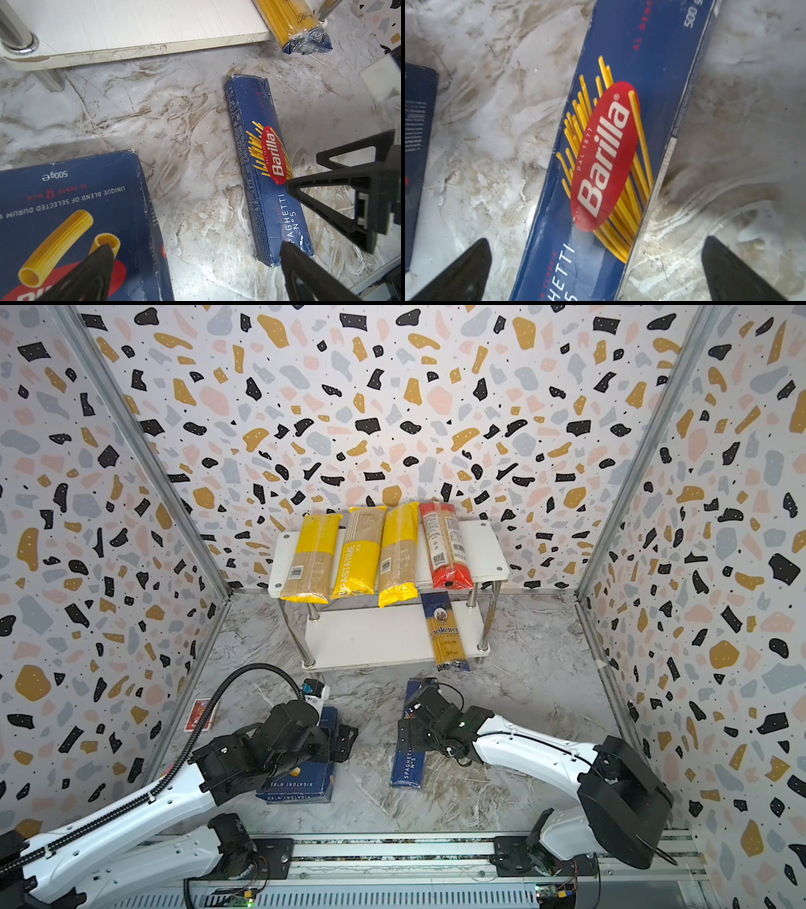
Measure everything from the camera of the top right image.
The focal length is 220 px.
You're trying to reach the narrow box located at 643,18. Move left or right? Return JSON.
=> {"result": "right"}
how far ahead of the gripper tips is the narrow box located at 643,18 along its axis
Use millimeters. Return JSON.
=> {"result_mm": 68}
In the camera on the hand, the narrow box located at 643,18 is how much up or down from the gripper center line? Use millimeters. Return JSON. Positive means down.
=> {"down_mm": -84}
